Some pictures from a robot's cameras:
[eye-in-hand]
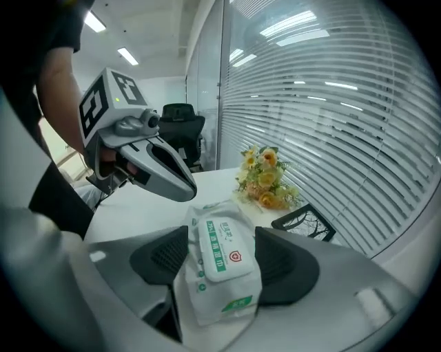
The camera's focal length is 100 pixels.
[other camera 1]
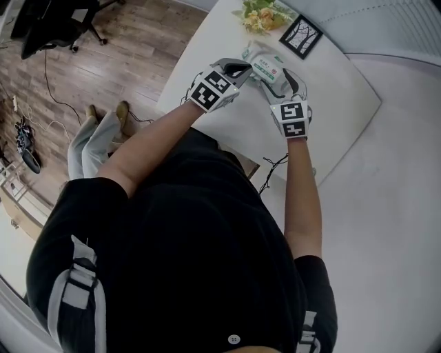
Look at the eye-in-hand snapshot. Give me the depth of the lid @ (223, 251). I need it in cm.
Approximately 13.2 centimetres.

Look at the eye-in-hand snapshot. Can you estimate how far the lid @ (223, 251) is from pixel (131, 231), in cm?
Approximately 22.1 centimetres.

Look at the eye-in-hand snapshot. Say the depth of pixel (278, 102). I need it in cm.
Approximately 33.4 centimetres.

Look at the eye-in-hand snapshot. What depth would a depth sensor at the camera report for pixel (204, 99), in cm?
Approximately 113.1 centimetres.

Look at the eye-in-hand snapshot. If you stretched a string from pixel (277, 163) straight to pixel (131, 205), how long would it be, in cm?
Approximately 42.6 centimetres.

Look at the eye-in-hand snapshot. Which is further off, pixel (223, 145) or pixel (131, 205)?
Pixel (223, 145).

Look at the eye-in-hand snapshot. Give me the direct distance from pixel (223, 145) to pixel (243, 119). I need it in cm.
Approximately 37.7 centimetres.

